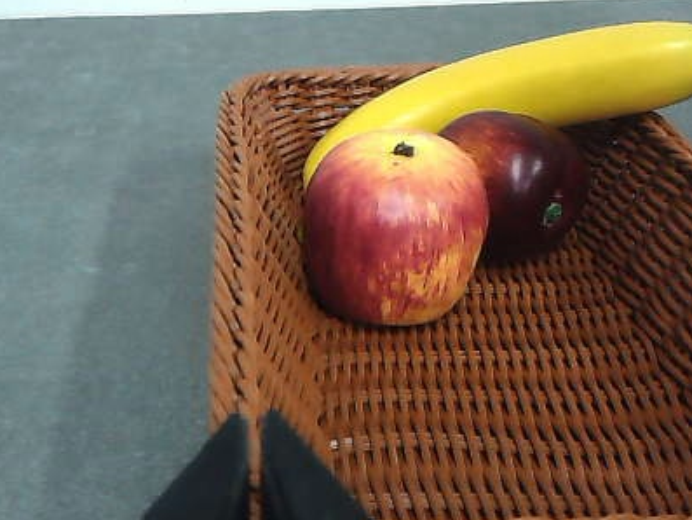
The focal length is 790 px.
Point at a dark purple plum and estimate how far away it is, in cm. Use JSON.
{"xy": [525, 182], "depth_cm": 32.2}
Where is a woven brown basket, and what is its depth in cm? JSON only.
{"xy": [522, 402], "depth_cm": 28.4}
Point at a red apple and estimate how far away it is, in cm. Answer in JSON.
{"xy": [393, 229], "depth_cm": 27.8}
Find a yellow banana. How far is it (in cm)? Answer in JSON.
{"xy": [541, 81], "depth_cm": 34.9}
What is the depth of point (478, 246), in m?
0.296
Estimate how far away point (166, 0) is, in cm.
70.3
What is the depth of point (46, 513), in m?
0.257
